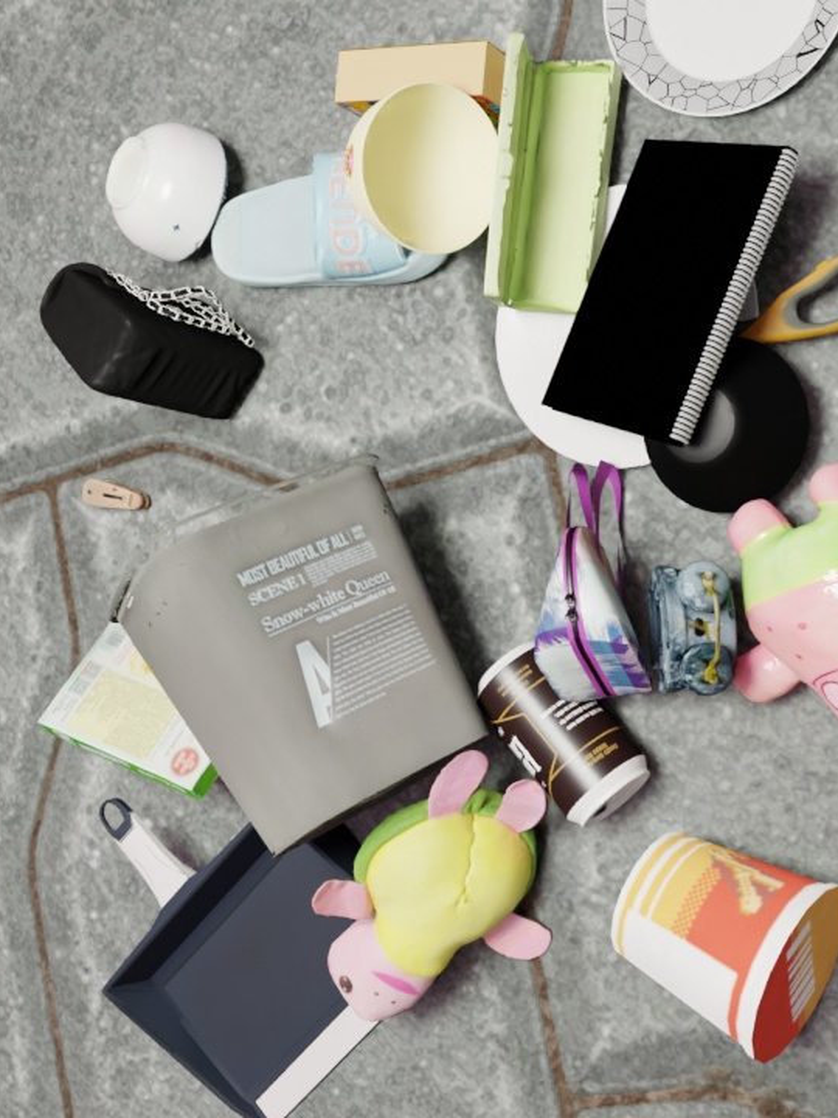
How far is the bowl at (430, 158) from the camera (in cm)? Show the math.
Opposite edges: (426, 82), (426, 254)
Actual span ~ 12.4 cm
Span in pixels = 254 - 82 = 172 px
Focal length ~ 1420 px
Depth = focal length * actual span / span in pixels = 1420 * 12.4 / 172 = 102.4 cm
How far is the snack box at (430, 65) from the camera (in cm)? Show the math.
Opposite edges: (335, 76), (503, 78)
Actual span ~ 12.7 cm
Span in pixels = sqrt((503 - 335)**2 + (78 - 76)**2) = 168 px
Depth = focal length * actual span / span in pixels = 1420 * 12.7 / 168 = 107.3 cm
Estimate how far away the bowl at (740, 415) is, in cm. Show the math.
Opposite edges: (794, 369), (682, 500)
Actual span ~ 11.8 cm
Span in pixels = sqrt((794 - 682)**2 + (500 - 369)**2) = 172 px
Depth = focal length * actual span / span in pixels = 1420 * 11.8 / 172 = 97.4 cm
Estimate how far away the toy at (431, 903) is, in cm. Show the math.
Opposite edges: (311, 902), (547, 806)
Actual span ~ 18.7 cm
Span in pixels = sqrt((547 - 311)**2 + (902 - 806)**2) = 255 px
Depth = focal length * actual span / span in pixels = 1420 * 18.7 / 255 = 104.1 cm
